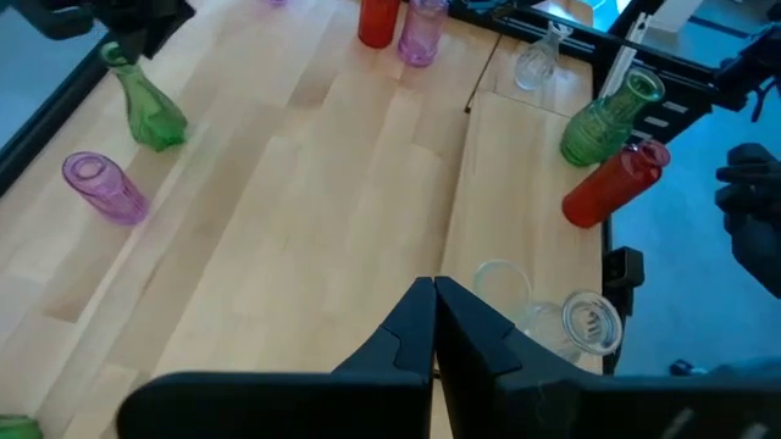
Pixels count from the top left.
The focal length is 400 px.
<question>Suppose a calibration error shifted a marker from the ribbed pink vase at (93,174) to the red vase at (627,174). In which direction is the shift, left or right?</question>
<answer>right</answer>
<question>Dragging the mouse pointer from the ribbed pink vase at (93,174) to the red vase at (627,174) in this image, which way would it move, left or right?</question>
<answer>right</answer>
